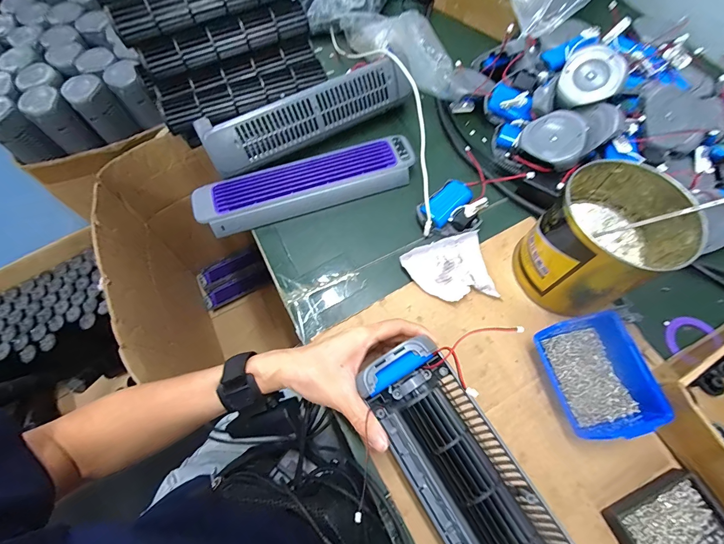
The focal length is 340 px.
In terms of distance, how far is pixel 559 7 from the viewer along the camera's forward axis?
523 millimetres

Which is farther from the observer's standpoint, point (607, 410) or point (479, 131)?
point (479, 131)

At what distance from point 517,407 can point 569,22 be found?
57.3cm

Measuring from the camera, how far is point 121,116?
2.333 feet

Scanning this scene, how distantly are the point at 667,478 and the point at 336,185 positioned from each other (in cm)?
46.9

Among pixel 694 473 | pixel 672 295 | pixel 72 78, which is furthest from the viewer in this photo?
pixel 72 78

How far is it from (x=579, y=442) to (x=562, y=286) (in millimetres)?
157

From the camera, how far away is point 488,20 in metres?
0.577

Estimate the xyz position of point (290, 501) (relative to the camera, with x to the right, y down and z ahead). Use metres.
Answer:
(-0.077, 0.247, 0.370)

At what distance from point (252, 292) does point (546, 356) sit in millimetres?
919

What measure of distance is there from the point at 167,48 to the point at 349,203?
0.982ft

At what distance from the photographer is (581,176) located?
0.348 meters

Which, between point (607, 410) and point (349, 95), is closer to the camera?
point (607, 410)

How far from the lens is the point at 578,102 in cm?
44.7

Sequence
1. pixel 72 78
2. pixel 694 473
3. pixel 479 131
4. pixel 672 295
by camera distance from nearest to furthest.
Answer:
pixel 694 473
pixel 672 295
pixel 479 131
pixel 72 78

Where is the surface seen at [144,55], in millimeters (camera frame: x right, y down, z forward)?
(-280, -279, 441)

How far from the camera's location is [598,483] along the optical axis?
33.0 centimetres

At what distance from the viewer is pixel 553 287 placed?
14.66 inches

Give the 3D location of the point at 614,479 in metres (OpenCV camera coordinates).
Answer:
(0.244, 0.200, 0.331)

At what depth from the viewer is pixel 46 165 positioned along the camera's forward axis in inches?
28.60

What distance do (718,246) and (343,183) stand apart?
1.535ft

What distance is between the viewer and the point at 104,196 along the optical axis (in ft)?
2.497

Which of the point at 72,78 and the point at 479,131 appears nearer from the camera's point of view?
the point at 479,131
